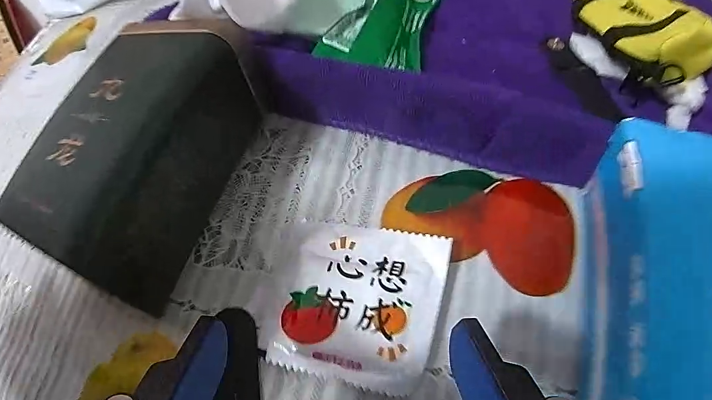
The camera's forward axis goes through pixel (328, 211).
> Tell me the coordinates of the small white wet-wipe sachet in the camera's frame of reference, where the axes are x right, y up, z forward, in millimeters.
(9, -35, 151)
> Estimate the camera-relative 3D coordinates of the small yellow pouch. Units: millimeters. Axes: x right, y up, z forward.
(163, 98, 154)
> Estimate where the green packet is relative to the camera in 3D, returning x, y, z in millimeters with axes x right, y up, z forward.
(24, 107, 202)
